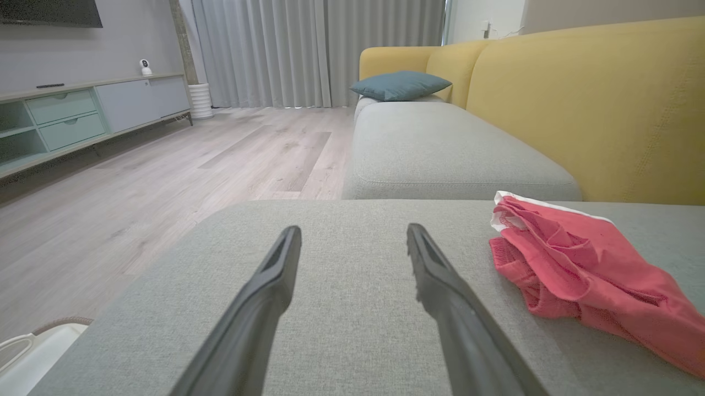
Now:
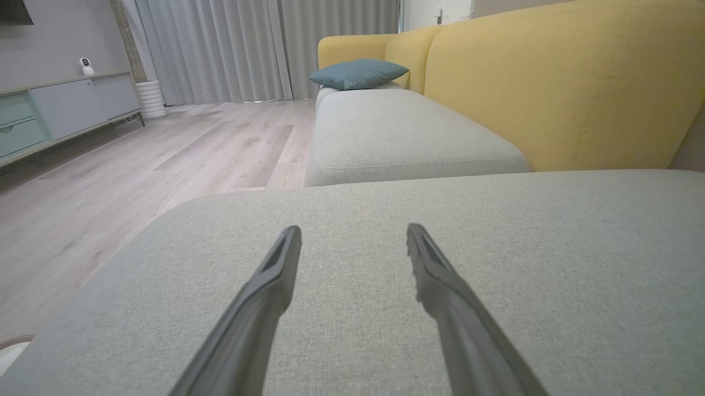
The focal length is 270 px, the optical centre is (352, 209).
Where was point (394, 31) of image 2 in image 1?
[437, 42]
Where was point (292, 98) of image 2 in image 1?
[330, 105]
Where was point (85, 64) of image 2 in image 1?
[144, 65]
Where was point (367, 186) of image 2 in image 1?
[410, 204]
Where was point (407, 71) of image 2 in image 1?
[450, 85]
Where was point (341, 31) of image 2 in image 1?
[384, 41]
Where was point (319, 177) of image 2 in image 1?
[358, 189]
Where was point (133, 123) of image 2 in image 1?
[182, 122]
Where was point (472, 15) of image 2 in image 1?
[522, 31]
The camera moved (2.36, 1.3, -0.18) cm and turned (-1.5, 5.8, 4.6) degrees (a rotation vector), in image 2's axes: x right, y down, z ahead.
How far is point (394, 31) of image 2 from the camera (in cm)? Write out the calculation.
Match in image 1: (437, 42)
Lens distortion: small
Without the rotation = (437, 42) rotated by (1.5, -5.8, -4.6) degrees = (395, 31)
Disparity in x = 395 - 394 = 1 px, too small to triangulate
Depth by eye ≈ 325.9 cm
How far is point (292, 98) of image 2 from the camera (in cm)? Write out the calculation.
Match in image 1: (330, 105)
Lens distortion: small
Without the rotation = (330, 105) rotated by (1.5, -5.8, -4.6) degrees = (293, 98)
Disparity in x = 293 - 292 = 1 px, too small to triangulate
Depth by eye ≈ 355.0 cm
